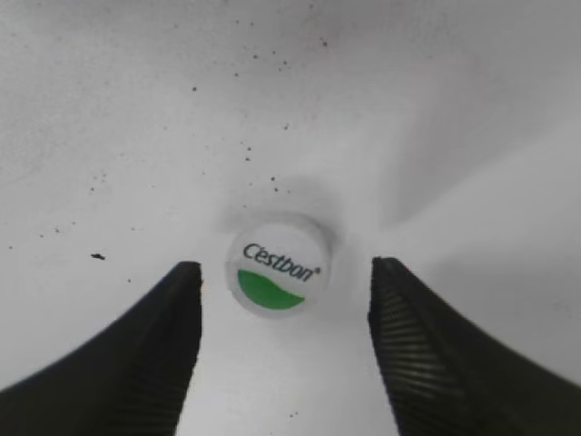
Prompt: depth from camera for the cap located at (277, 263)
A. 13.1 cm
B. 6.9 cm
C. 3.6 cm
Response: A

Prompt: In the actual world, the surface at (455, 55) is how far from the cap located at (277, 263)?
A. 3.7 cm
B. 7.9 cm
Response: B

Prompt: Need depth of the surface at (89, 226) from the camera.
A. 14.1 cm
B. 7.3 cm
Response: A

